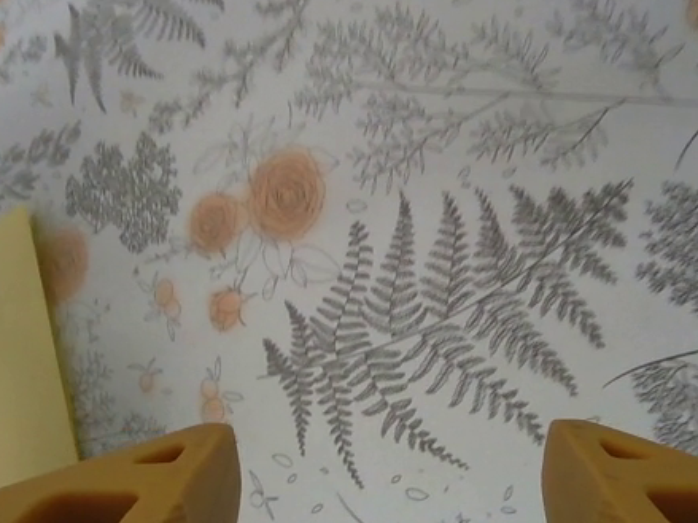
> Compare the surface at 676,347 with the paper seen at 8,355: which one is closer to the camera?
surface at 676,347
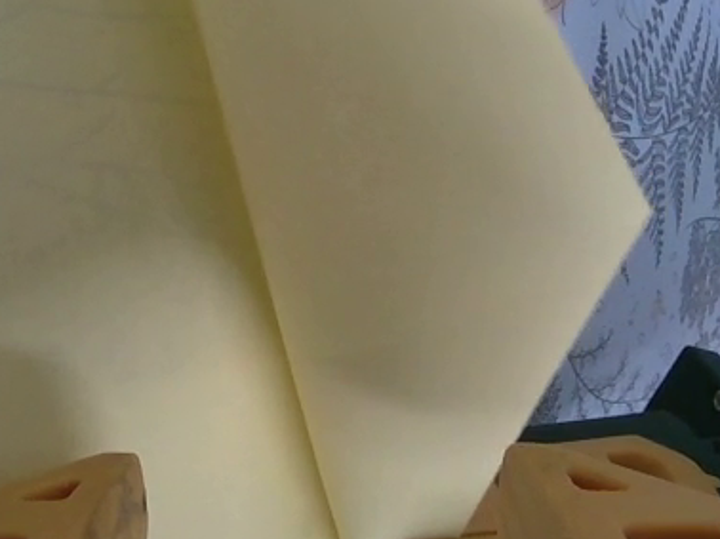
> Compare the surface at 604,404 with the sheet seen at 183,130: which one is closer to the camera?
sheet seen at 183,130
